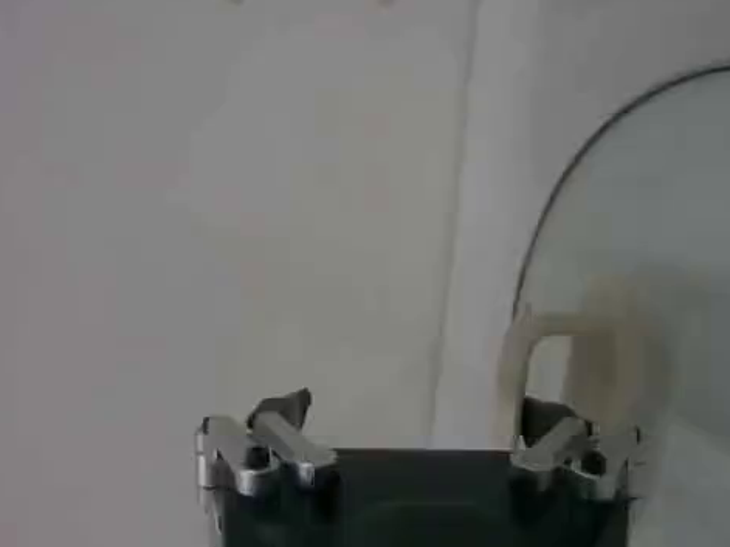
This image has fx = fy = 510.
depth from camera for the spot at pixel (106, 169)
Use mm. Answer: Maybe 475 millimeters.
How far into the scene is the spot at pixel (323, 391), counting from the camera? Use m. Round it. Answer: The spot at pixel (323, 391) sits about 0.54 meters away.
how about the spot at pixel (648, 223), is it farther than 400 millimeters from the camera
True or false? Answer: false
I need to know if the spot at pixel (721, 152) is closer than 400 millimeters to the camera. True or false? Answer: true
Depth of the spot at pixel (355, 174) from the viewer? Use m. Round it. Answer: 0.50 meters or so.
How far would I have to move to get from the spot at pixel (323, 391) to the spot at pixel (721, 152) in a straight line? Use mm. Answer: About 430 millimeters apart.
